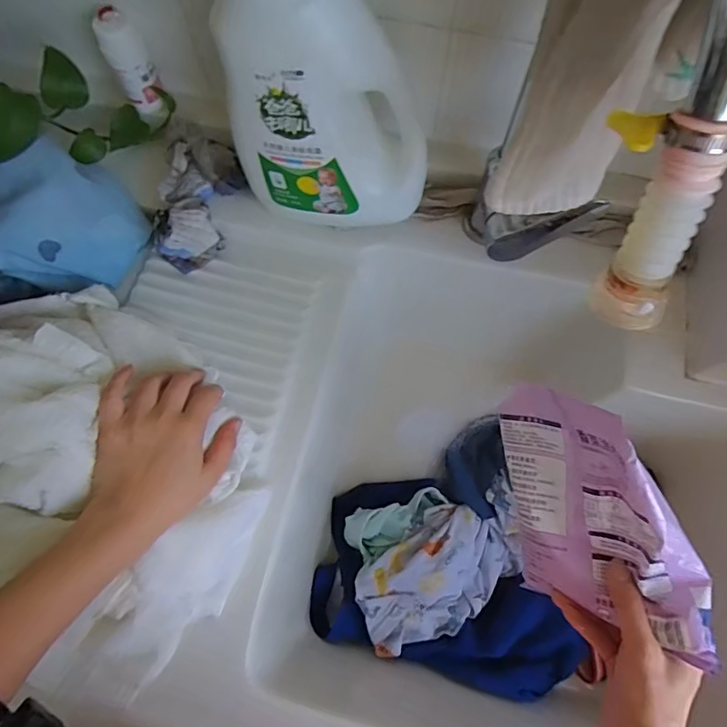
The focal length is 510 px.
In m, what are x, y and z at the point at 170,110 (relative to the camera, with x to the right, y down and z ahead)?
(-0.215, -0.283, 0.563)

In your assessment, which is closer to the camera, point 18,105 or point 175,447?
point 175,447

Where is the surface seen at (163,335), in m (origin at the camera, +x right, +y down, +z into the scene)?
(-0.186, -0.026, 0.473)

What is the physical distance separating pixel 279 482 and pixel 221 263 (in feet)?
0.832

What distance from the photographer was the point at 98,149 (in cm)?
53.7

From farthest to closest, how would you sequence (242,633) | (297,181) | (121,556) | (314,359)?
(314,359)
(297,181)
(242,633)
(121,556)

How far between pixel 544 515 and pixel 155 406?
0.318 meters

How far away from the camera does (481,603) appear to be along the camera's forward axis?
56.7 centimetres

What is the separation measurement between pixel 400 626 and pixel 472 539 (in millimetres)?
120

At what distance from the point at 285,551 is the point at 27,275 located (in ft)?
1.179

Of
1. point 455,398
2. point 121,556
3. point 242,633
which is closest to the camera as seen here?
point 121,556

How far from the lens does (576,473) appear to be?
1.253ft

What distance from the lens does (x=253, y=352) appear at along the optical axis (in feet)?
1.796

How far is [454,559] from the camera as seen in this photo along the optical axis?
0.556 metres

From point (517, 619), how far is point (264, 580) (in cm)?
28.8

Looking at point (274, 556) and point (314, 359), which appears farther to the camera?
point (314, 359)

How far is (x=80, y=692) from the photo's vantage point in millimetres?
393

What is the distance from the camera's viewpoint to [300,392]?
506mm

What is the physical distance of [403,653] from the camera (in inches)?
21.18

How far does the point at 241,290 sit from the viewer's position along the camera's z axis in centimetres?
57.7

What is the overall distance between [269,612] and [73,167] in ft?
1.590

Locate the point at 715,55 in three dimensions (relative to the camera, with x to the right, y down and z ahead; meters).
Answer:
(0.140, -0.123, 0.199)
